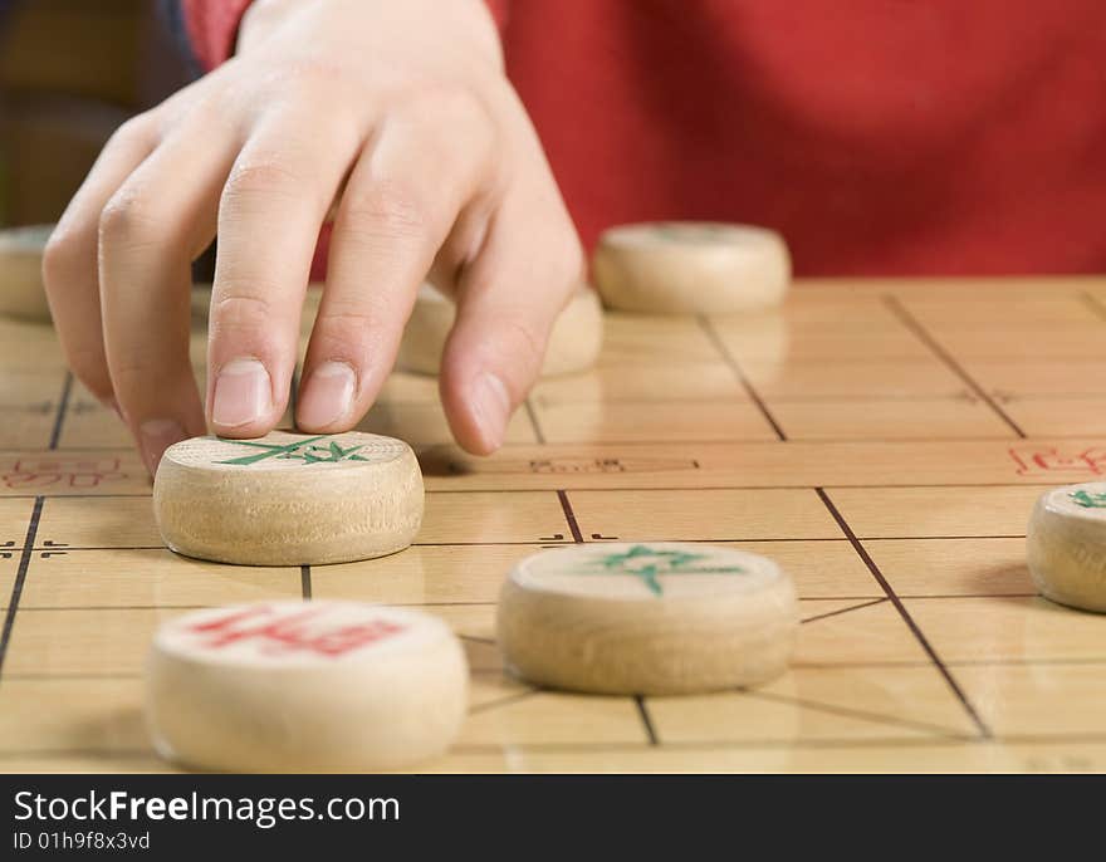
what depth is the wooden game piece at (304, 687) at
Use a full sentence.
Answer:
The range from the camera to the wooden game piece at (304, 687) is 16.4 inches.
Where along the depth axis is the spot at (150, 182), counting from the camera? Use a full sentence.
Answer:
In this image, the depth of the spot at (150, 182) is roughly 23.1 inches.
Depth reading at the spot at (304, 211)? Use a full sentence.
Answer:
The range from the camera to the spot at (304, 211) is 22.3 inches.
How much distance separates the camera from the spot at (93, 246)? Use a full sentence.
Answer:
The spot at (93, 246) appears at a camera distance of 23.8 inches.
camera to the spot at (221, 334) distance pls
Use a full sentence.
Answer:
In this image, the depth of the spot at (221, 334) is roughly 21.4 inches.
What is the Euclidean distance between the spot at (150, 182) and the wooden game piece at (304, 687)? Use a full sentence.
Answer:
The distance from the spot at (150, 182) to the wooden game piece at (304, 687) is 7.8 inches.
